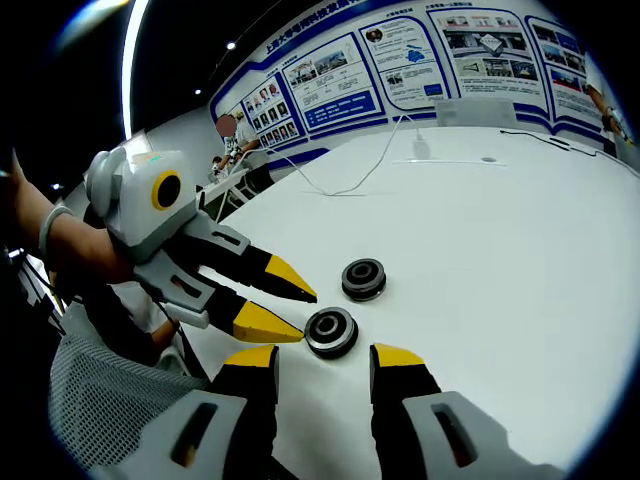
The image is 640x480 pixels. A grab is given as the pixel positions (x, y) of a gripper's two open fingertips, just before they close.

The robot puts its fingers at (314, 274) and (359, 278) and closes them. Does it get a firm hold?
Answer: No

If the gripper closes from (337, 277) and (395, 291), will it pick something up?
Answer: Yes

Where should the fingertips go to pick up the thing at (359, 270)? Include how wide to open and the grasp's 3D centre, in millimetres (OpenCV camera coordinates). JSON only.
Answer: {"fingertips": [[339, 282], [392, 286]], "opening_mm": 56, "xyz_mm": [41, 37, 206]}

